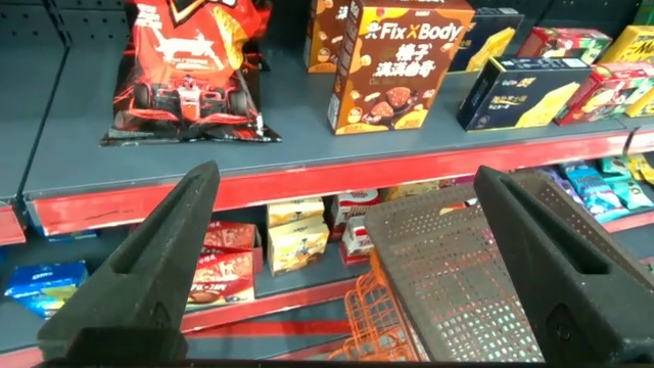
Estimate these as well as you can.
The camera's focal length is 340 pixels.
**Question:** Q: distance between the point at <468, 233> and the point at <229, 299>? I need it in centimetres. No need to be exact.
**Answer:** 47 cm.

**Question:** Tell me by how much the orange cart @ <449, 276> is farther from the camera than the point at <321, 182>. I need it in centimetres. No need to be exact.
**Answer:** 10 cm.

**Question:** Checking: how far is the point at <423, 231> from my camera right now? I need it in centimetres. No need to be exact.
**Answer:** 53 cm.

